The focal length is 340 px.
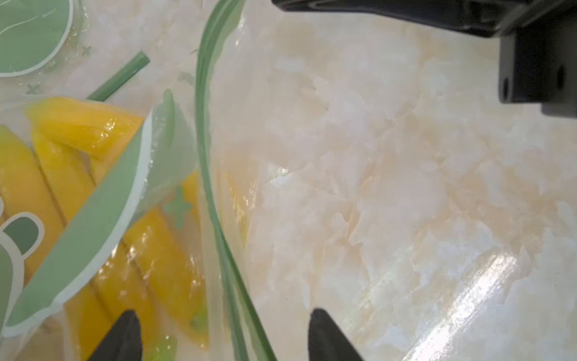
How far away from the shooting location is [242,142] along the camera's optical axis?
11.06 inches

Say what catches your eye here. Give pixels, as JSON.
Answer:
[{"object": "bananas", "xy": [13, 184]}]

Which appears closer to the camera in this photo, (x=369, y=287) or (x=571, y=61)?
(x=571, y=61)

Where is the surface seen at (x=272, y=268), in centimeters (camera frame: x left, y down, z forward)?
(1.5, 6.2, 27.2)

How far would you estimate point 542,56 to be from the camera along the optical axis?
0.379ft

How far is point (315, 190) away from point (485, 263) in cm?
12.4

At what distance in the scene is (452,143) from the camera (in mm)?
288

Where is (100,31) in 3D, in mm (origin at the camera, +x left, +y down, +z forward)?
(181, -134, 286)

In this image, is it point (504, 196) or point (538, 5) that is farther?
point (504, 196)

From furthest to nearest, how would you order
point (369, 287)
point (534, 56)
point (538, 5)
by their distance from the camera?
point (369, 287), point (534, 56), point (538, 5)

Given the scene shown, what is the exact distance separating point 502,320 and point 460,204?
0.075 metres

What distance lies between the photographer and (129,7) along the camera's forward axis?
0.290 meters

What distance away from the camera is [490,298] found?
10.90 inches

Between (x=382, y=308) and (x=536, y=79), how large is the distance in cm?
19.2

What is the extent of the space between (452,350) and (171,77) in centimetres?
28.7

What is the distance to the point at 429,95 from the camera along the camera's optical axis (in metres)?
0.292

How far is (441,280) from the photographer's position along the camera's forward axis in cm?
27.7

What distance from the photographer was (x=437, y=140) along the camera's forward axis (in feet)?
0.945
